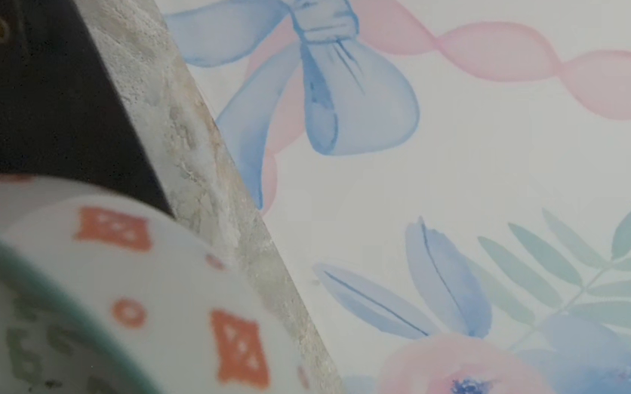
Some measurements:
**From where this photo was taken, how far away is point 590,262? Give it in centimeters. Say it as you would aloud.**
twenty-eight centimetres

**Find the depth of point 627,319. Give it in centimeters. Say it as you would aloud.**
twenty-nine centimetres

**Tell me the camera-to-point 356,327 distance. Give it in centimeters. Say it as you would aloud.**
thirty-four centimetres

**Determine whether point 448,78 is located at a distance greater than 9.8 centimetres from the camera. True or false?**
true

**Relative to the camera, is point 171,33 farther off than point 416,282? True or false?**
false

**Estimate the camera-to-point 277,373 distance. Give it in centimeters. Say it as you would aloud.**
seven centimetres

